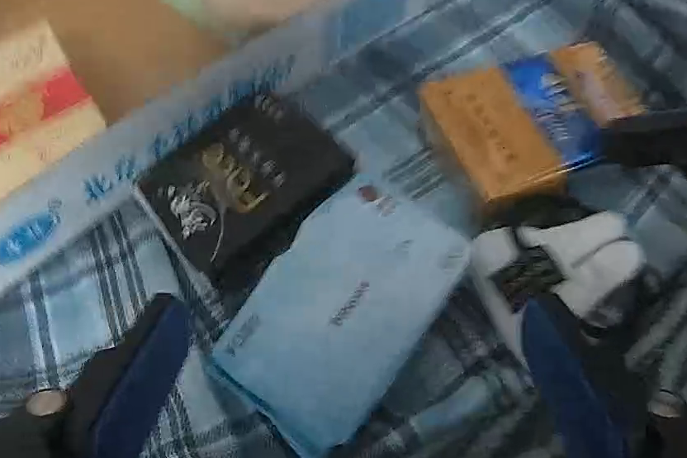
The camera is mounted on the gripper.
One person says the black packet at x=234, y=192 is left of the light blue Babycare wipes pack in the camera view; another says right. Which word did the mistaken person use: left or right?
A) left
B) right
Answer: B)
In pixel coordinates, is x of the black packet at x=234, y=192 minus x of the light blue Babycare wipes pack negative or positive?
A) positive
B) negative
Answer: B)
